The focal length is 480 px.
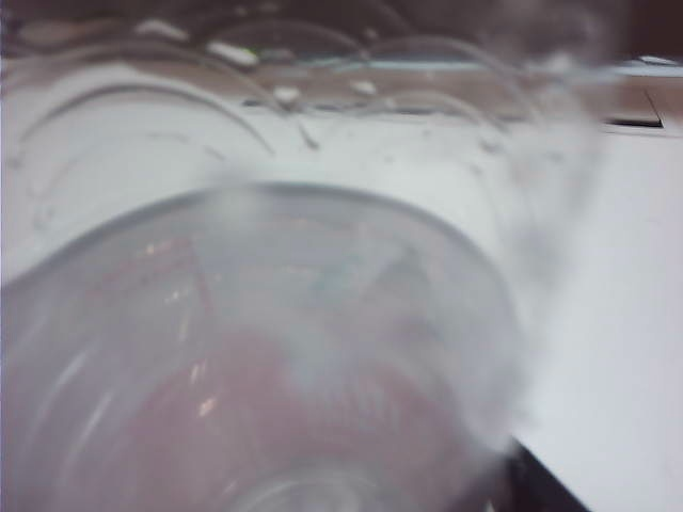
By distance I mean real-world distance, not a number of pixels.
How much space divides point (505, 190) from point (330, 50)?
30.8cm

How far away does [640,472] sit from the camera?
174mm

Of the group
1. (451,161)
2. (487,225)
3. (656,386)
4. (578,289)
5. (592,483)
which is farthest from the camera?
(451,161)

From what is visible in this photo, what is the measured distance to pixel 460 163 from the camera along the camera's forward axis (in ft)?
1.249

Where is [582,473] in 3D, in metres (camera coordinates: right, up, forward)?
(0.084, -0.078, 0.175)

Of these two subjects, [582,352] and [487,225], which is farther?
[487,225]

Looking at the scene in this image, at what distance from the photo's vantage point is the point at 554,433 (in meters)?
0.188

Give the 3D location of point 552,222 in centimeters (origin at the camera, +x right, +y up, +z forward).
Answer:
(12.9, 2.0, 30.8)

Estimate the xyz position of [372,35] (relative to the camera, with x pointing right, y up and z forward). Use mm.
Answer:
(28, 238, 529)

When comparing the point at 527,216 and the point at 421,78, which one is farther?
the point at 421,78

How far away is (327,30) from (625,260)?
406mm

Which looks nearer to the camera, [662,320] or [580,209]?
[662,320]

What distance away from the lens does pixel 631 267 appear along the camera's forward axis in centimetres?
26.8

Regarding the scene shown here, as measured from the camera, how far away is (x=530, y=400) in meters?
0.201

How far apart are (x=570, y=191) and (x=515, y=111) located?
0.157 m

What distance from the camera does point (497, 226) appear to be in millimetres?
307

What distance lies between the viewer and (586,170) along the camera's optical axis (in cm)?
36.3

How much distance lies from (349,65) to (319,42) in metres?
0.042

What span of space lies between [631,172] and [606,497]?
26.8 cm

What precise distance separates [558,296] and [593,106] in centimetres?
30.0

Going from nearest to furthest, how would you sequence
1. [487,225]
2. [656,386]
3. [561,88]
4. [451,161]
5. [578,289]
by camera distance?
[656,386] → [578,289] → [487,225] → [451,161] → [561,88]

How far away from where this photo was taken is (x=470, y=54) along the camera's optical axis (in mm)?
520

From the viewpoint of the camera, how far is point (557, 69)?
51.0 centimetres
